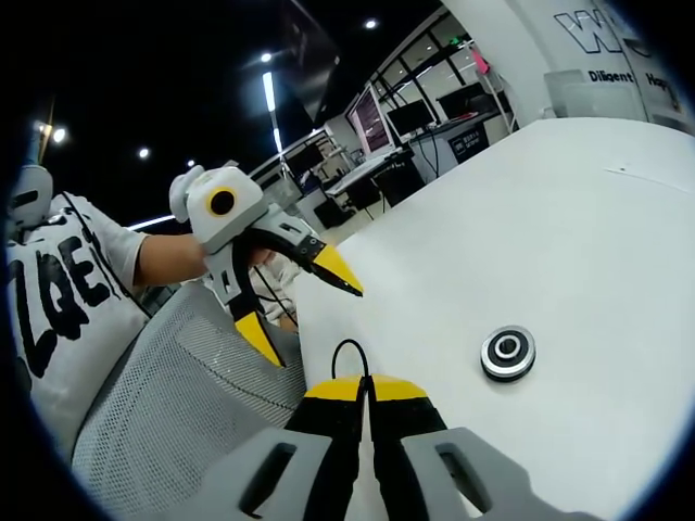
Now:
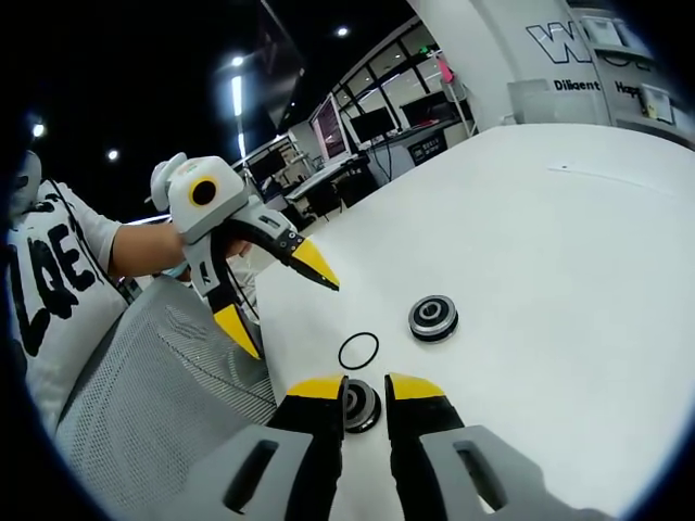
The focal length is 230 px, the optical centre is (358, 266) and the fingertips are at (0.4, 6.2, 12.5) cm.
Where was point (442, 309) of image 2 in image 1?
[521, 346]
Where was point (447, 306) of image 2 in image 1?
[526, 341]
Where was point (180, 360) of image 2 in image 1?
[208, 375]
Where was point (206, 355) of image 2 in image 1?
[238, 368]
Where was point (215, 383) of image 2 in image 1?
[248, 399]
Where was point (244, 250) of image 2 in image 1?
[268, 258]
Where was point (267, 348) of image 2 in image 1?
[305, 357]
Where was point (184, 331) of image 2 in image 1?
[212, 343]
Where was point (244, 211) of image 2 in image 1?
[265, 219]
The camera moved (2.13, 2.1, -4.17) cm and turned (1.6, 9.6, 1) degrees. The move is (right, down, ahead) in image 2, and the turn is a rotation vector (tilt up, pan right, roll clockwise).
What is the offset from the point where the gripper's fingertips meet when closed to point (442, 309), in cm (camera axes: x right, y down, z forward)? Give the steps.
In image 1: (521, 346)
Lens distortion: too large to triangulate
Estimated depth ≈ 18.1 cm
Right of the camera ≈ 7.0 cm
Down from the camera ≈ 3.6 cm
Offset = (right, down, depth) − fingertips = (7.0, 3.6, 18.1) − (0.4, 6.2, 12.5) = (6.6, -2.6, 5.6) cm
Between the fingers? no
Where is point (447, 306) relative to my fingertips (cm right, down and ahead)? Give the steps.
In image 1: (526, 341)
Lens distortion: too large to triangulate
Estimated depth ≈ 18.1 cm
Right of the camera ≈ 7.5 cm
Down from the camera ≈ 3.3 cm
Offset = (right, down, depth) − fingertips = (7.5, 3.3, 18.1) − (0.4, 6.2, 12.5) = (7.1, -2.9, 5.6) cm
Between the fingers? no
